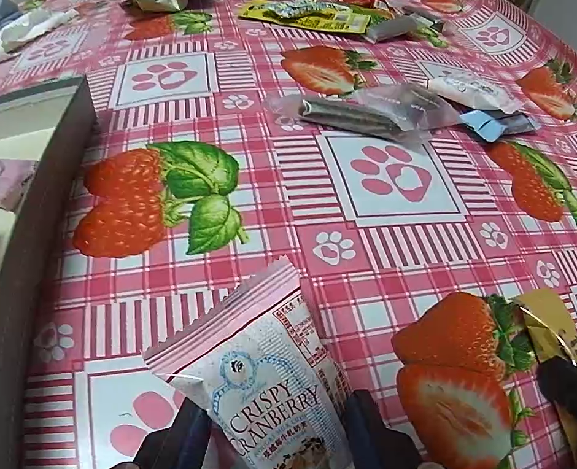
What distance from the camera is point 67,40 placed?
1.020ft

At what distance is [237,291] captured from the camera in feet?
0.359

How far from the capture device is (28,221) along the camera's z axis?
0.131 meters

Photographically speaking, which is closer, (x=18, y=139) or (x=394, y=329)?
(x=394, y=329)

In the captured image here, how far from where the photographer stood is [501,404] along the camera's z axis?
13.2cm

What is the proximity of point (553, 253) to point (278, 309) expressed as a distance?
0.187 metres

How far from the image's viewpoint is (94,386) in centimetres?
12.1

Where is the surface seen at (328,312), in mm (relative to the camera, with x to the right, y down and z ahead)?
(16, 31, 151)

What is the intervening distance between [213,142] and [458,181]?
14.5cm

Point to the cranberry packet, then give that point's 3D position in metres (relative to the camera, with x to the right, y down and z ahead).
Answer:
[272, 409], at (-0.004, 0.047, 0.095)

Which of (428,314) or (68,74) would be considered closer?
(428,314)

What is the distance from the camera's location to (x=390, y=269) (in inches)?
6.58

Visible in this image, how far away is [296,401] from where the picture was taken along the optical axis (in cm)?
9.9

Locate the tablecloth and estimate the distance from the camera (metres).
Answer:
[410,231], 0.183 metres

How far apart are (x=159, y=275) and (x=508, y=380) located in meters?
0.161

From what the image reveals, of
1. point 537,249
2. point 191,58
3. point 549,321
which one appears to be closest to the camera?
point 549,321

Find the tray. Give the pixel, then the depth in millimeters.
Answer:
(42, 231), 144 millimeters

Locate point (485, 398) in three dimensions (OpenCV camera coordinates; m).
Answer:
(0.085, 0.065, 0.133)

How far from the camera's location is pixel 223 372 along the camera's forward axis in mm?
95

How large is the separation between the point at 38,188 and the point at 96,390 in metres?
0.092
